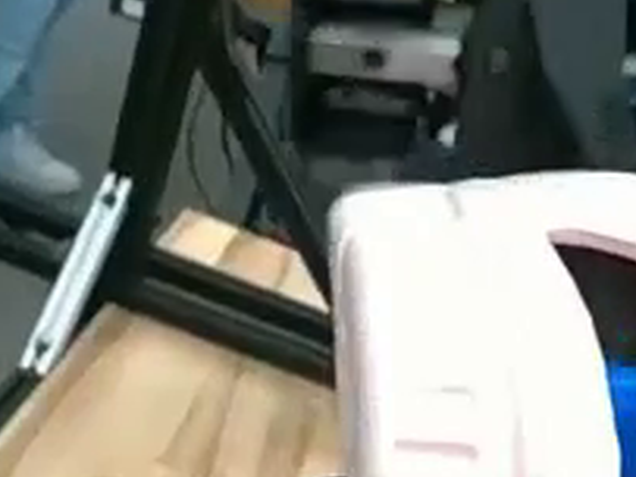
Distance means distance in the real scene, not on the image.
The distance of the spot at pixel x=92, y=434 from the spot at pixel x=155, y=36 is about 10.7 inches.
From the lens, the spot at pixel x=518, y=155 is about 8.6 inches away.
A string stretched from the spot at pixel x=603, y=123 to the spot at pixel x=518, y=155 would measure 0.9 inches.
Of the spot at pixel x=92, y=434 and the spot at pixel x=170, y=293, the lower depth value goes to the spot at pixel x=92, y=434.
The depth of the spot at pixel x=155, y=36 is 28.1 inches.
